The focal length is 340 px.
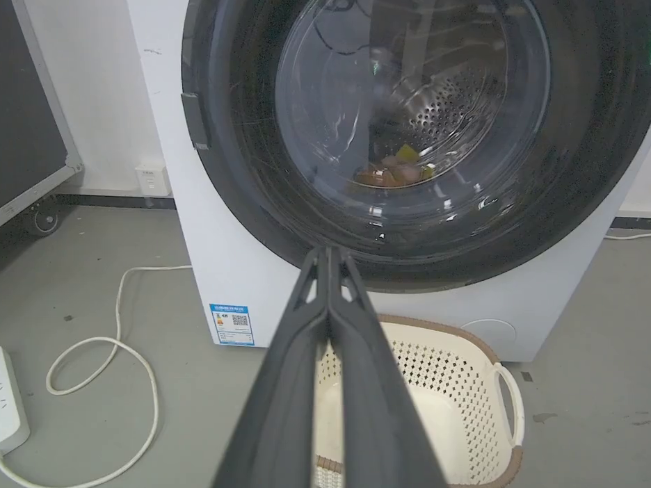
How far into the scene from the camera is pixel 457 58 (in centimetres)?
37.6

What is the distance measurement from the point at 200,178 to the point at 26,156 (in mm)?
781

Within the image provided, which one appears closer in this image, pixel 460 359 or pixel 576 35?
pixel 576 35

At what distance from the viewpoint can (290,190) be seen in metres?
0.438

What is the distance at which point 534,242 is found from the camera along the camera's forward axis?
41.3 centimetres

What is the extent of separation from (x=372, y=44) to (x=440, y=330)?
426 mm

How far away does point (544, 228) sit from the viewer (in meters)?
0.403

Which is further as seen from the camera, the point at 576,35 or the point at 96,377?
the point at 96,377

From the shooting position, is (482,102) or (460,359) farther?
(460,359)

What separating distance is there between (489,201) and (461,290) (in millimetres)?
160

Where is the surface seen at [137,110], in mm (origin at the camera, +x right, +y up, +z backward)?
(-545, 387, -974)

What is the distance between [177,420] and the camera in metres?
0.576

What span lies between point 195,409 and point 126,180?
0.833m

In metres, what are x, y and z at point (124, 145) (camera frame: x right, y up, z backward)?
(-0.618, 0.302, -1.041)

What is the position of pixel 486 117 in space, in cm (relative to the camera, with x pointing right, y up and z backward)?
(20.0, 15.8, -41.1)

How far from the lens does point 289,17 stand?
0.348 meters

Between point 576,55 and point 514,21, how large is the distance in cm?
7.2

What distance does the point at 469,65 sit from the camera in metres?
0.380

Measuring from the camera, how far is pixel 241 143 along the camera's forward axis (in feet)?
1.309

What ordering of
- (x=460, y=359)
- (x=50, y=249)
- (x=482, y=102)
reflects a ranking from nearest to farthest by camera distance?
(x=482, y=102), (x=460, y=359), (x=50, y=249)

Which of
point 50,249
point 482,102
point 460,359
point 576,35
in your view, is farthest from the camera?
point 50,249

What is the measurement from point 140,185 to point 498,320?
107.7 centimetres

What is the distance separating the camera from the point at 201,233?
0.511 m
